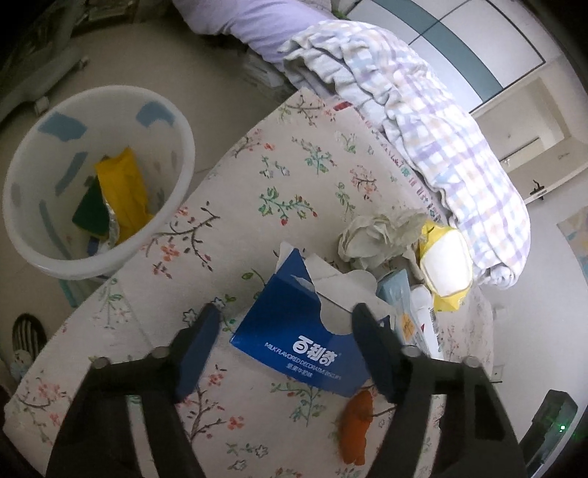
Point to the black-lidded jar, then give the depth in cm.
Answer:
not found
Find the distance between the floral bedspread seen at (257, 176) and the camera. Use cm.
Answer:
17.2 centimeters
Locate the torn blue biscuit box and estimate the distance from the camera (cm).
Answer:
(297, 342), 11.4 centimeters
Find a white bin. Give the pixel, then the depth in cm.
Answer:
(110, 235), 20.2 centimeters
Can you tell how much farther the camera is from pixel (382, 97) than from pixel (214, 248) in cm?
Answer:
16.8 centimeters
